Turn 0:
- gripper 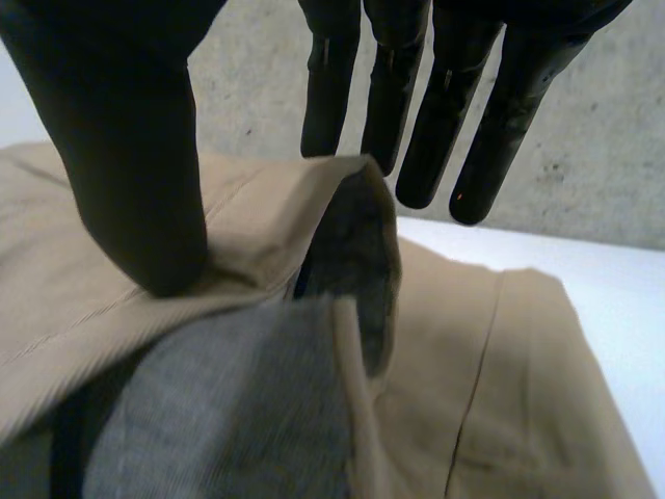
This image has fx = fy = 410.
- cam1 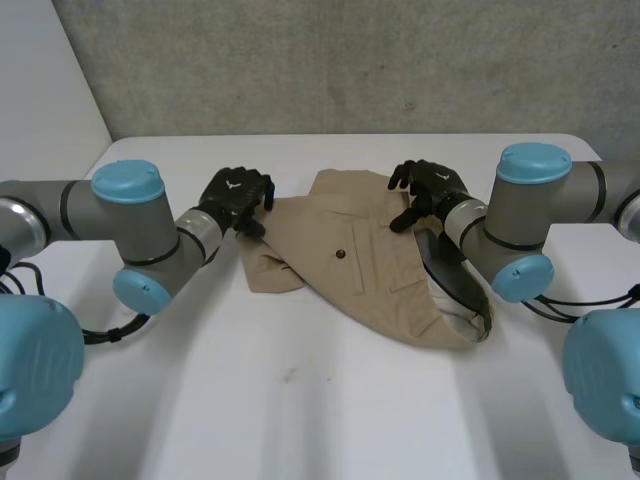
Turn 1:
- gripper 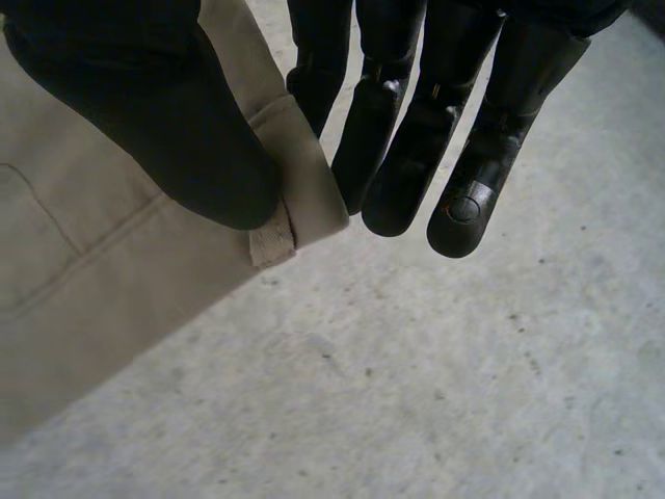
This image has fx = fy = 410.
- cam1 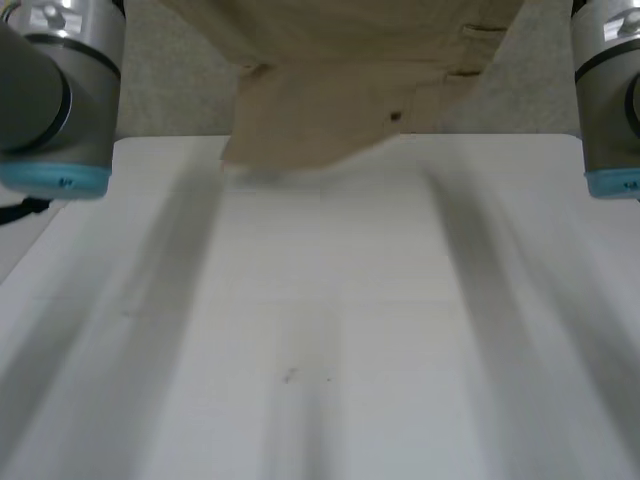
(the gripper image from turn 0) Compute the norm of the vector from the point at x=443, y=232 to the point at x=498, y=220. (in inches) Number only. 2.8
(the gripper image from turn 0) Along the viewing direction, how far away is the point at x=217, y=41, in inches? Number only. 24.2
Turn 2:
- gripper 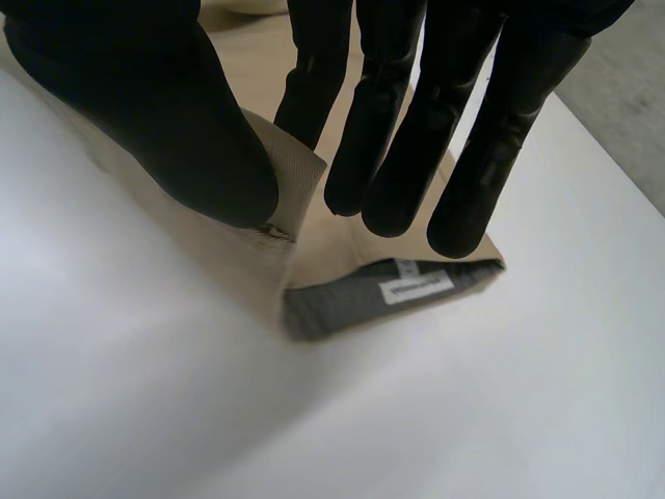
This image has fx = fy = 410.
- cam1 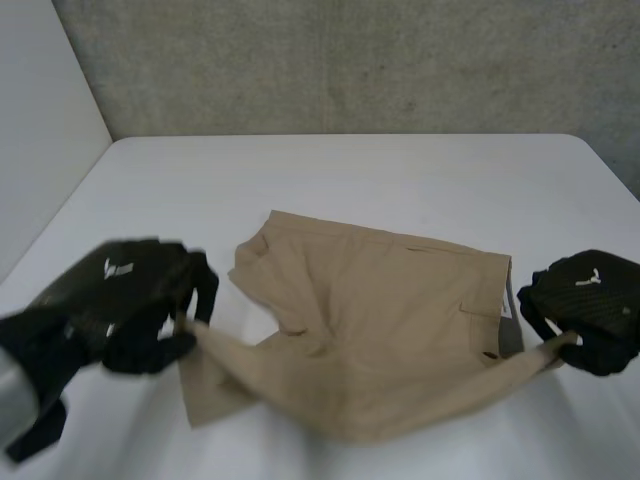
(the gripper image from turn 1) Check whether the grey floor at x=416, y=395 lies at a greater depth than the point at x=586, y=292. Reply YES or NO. NO
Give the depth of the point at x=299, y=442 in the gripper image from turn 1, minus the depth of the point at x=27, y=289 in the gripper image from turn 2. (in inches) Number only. 12.0
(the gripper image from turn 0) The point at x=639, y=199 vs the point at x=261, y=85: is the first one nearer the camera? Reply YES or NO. YES
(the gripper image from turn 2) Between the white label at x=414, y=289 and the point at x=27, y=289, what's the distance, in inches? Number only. 9.6
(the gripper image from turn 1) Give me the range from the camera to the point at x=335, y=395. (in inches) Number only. 21.6
